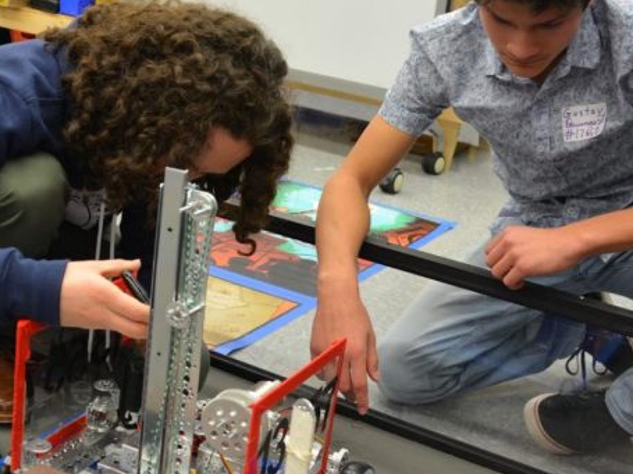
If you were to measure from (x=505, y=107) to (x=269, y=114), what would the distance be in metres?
0.37

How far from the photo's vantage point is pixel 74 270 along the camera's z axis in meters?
0.95

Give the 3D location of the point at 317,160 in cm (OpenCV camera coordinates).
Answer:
(0, -24, 294)

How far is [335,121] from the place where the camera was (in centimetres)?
347

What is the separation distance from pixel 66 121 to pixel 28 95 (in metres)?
0.08

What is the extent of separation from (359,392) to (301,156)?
1.83m

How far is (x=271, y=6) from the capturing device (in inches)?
121

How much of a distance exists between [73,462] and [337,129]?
8.02 ft

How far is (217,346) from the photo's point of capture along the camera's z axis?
5.43 feet

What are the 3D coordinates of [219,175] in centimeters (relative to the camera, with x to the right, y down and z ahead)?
(-14, -9, 133)

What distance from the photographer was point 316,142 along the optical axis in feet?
10.5

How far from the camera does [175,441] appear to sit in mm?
979

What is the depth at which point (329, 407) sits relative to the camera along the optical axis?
3.67 ft

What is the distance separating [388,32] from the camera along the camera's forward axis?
2.87 m

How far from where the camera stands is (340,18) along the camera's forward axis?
9.65 ft

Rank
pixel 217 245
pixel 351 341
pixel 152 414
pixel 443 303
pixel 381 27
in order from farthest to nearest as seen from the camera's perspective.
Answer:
pixel 381 27 > pixel 217 245 > pixel 443 303 > pixel 351 341 > pixel 152 414

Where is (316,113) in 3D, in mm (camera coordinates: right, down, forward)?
(-1, -458, 3527)

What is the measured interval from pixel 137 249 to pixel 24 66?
1.36ft

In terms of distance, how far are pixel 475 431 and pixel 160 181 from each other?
25.9 inches

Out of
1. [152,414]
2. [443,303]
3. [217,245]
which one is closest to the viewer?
[152,414]

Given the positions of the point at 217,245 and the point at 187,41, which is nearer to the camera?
the point at 187,41

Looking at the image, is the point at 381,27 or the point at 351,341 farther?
the point at 381,27

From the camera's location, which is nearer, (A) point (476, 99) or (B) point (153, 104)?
(B) point (153, 104)
